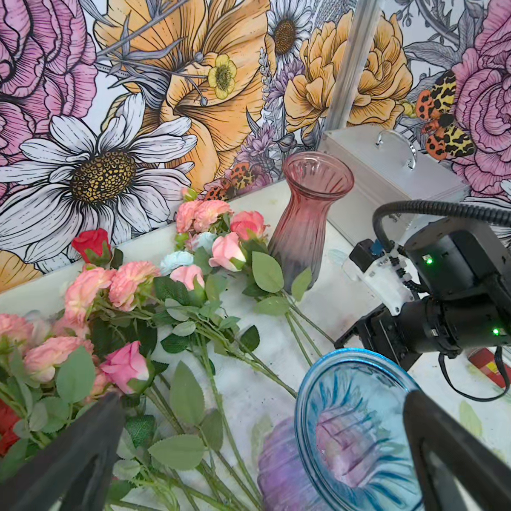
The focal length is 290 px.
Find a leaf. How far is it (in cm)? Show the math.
Position in the image: (177, 451)
Opposite edges: (155, 458), (205, 448)
Apparent size = sqrt((205 - 155)^2 + (458 - 448)^2) = 51 px
Physical size: about 5.1 cm
Depth = focal length * physical size / apparent size = 290 * 5.1 / 51 = 29.0 cm
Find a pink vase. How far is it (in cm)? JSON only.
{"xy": [319, 176], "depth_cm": 39.9}
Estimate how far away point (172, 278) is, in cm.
42.2
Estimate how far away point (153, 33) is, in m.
0.398
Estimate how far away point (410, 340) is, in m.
0.326
